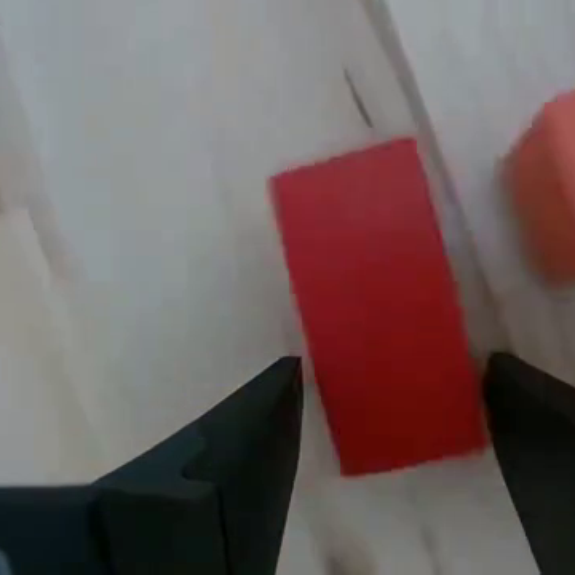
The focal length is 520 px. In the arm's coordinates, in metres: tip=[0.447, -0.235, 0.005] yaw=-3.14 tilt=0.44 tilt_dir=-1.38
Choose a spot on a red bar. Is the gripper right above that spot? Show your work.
Red bar: pixel (380, 304)
Where the gripper would land: (397, 379)
Error right in the image ≈ -0.003 m
Error up in the image ≈ 0.015 m
Image right, in the arm's axes = (cos(yaw), sin(yaw)) = (cos(-3.14), sin(-3.14)) = (-1.000, -0.002)
Image up, in the arm's axes = (-sin(yaw), cos(yaw)) = (0.002, -1.000)
Move = error right × image right + error up × image up = -0.003 × (-1.000, -0.002) + 0.015 × (0.002, -1.000) = (0.003, -0.015) m
New position = tip + move = (0.447, -0.235) + (0.003, -0.015) = (0.450, -0.250) m
Distance to move = √(0.003² + (-0.015)²) = 0.015 m
Lined up (within 0.02 m)? 0.015 < 0.02, so yes
